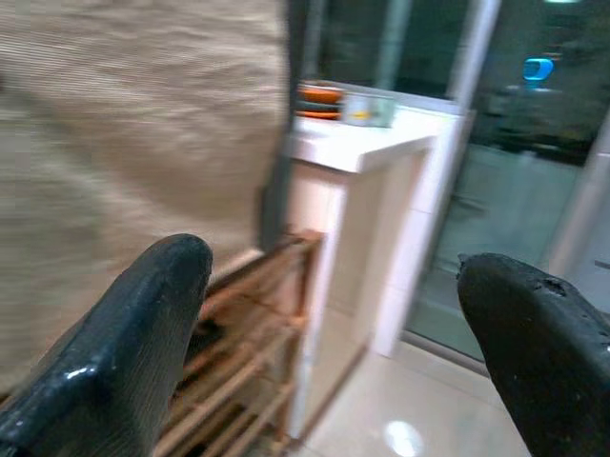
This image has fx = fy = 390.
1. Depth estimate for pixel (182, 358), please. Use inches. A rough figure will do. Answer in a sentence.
From the lens, pixel (182, 358) is about 3 in away.
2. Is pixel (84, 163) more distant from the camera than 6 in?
Yep.
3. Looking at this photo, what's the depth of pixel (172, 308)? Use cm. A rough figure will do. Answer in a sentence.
The camera sees pixel (172, 308) at a depth of 8 cm.
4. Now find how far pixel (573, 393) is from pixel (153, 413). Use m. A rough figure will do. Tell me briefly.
Straight-line distance, pixel (153, 413) to pixel (573, 393): 0.07 m.
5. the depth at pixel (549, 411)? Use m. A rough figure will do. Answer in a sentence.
From the lens, pixel (549, 411) is about 0.07 m away.
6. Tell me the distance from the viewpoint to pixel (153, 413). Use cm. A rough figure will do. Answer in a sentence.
The depth of pixel (153, 413) is 7 cm.
